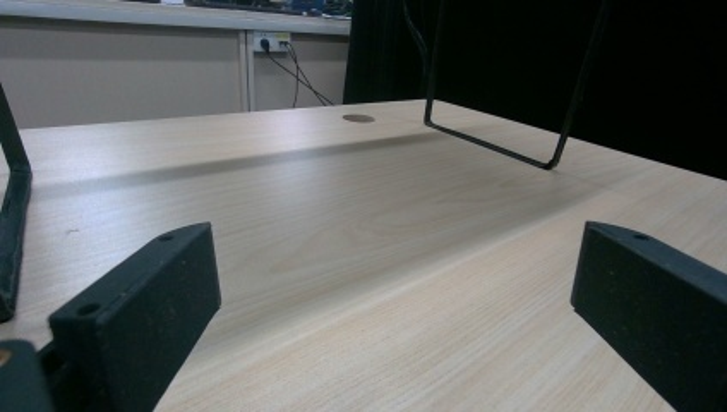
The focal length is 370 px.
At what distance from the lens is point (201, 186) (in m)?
0.320

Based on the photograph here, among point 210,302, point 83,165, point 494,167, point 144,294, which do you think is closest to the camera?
point 144,294

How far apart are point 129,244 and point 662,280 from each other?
0.266 metres

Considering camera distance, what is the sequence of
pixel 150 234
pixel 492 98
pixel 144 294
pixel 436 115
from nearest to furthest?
pixel 144 294 < pixel 150 234 < pixel 436 115 < pixel 492 98

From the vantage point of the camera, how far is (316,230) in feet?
0.891

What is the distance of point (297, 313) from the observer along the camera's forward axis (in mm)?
195

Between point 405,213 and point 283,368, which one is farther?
point 405,213

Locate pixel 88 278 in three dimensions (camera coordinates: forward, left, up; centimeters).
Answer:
(20.6, 15.3, -4.0)

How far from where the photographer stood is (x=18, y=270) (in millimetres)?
202

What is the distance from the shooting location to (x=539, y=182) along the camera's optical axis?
402 millimetres

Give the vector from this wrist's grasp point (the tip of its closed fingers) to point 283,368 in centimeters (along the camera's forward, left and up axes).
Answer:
(5.0, 4.4, -6.4)

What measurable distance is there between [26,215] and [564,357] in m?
0.350

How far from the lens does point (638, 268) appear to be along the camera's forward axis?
77 mm

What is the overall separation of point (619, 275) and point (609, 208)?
0.327 meters

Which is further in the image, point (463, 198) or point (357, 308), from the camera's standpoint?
point (463, 198)

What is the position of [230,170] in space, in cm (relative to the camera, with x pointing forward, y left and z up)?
(35.9, 12.8, 3.4)

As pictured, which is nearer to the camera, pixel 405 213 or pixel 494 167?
pixel 405 213

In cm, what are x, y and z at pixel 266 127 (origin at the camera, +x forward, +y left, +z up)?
(49.7, 12.9, 10.5)

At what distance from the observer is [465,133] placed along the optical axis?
0.563m

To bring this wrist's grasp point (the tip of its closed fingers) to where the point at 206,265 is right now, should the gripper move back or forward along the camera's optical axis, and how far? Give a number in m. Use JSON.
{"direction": "back", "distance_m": 0.026}

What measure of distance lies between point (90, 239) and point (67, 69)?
1344 mm

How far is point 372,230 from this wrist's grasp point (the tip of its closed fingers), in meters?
0.165

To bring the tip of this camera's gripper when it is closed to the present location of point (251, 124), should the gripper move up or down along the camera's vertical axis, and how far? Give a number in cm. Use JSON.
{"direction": "up", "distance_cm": 11.8}

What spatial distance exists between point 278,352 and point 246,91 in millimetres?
1579

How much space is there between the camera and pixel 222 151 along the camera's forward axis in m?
0.400

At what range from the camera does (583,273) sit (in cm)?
9.2

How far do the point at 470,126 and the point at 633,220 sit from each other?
30.8cm
